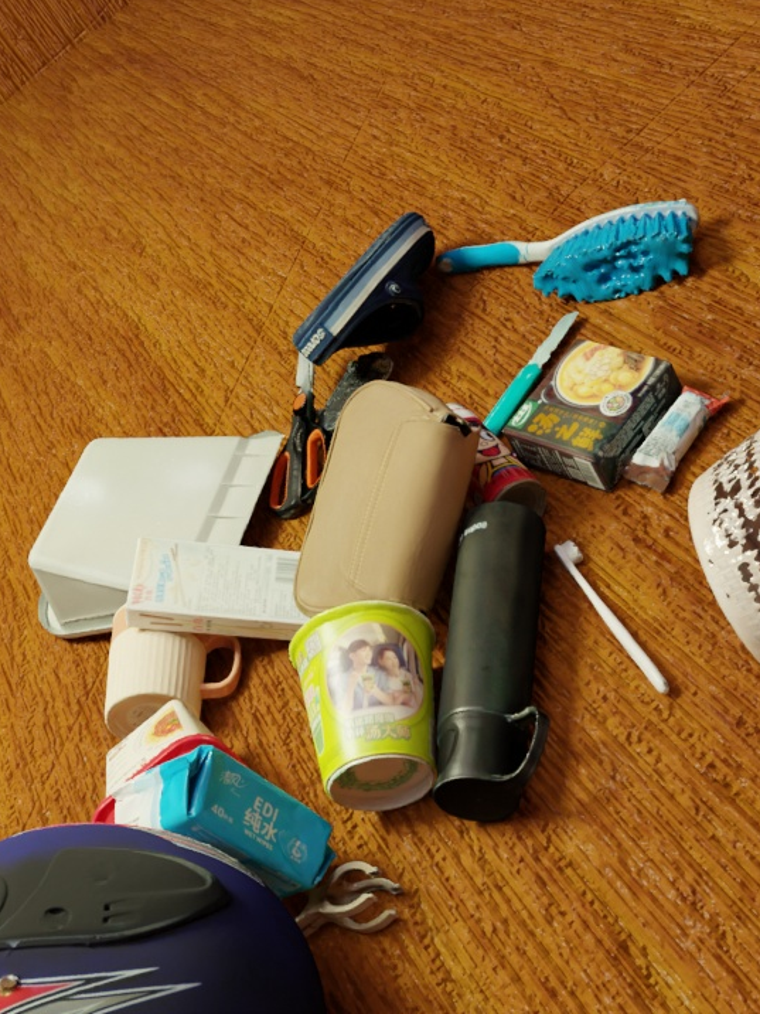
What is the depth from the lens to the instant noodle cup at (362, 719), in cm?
94.5
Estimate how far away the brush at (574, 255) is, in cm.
126.2
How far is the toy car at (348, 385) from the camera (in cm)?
128.9
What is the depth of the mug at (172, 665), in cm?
111.8
